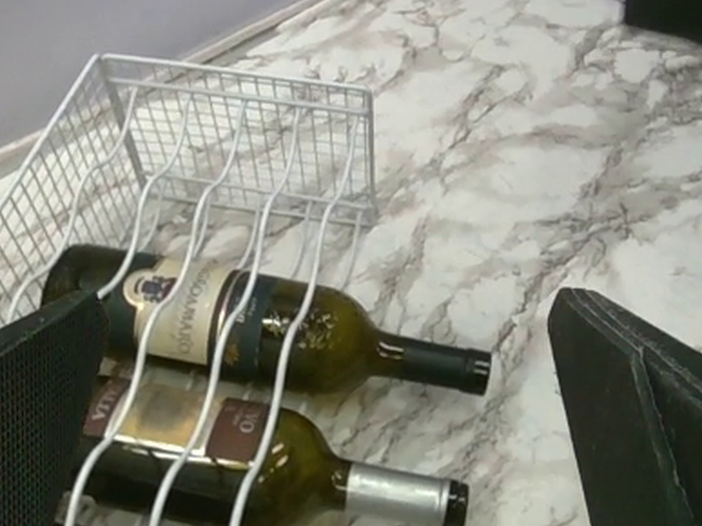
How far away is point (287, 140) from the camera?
0.70m

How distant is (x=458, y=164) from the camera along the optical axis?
2.222 feet

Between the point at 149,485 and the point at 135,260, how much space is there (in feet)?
0.49

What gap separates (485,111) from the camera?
714mm

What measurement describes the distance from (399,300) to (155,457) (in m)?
0.22

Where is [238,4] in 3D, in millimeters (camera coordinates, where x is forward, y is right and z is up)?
(788, -115, 265)

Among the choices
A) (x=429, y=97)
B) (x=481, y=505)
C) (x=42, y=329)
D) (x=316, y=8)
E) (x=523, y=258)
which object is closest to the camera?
(x=42, y=329)

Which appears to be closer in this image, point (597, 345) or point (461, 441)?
point (597, 345)

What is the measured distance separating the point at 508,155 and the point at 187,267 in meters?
0.31

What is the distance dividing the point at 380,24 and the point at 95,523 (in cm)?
54.4

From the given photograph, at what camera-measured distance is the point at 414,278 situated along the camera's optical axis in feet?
1.99

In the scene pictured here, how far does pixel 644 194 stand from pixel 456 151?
0.16 metres

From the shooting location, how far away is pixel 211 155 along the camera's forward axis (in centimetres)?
69.5

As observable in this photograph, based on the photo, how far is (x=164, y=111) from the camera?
2.402 ft

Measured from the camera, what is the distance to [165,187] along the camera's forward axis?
26.42 inches

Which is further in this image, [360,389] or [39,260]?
[39,260]

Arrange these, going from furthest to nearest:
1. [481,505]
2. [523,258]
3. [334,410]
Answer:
[523,258], [334,410], [481,505]

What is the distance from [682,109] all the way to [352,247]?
33.9 cm

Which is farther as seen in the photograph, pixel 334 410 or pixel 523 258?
pixel 523 258

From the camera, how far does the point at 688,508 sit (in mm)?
93

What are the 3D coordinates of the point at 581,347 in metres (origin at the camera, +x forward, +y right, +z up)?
(0.132, 0.039, -0.014)

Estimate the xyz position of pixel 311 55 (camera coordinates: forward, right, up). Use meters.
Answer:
(0.772, -0.040, 0.208)

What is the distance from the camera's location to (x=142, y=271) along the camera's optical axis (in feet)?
1.69
